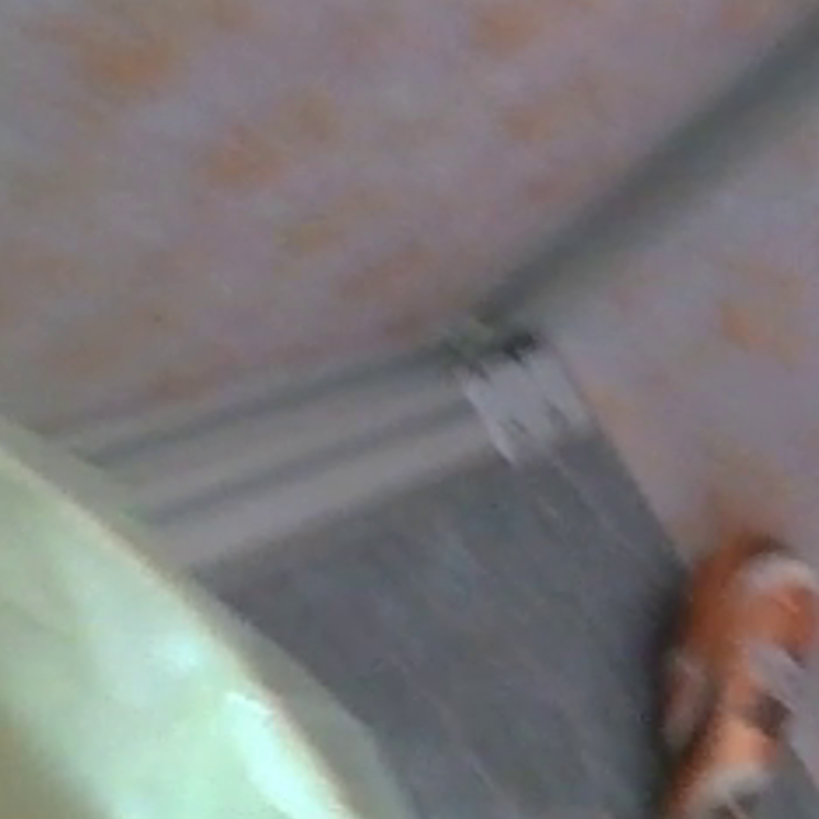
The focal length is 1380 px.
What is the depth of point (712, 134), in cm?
61.3
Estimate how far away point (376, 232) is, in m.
0.55
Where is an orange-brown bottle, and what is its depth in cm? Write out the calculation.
Position in the image: (729, 708)
Opposite edges: (662, 707), (784, 741)
Span in pixels = √((784 - 662)² + (741 - 707)²) = 127 px
Real span ≈ 5.4 cm
Distance = focal length · real span / span in pixels = 1380 · 5.4 / 127 = 58.7 cm
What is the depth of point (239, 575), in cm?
53.1
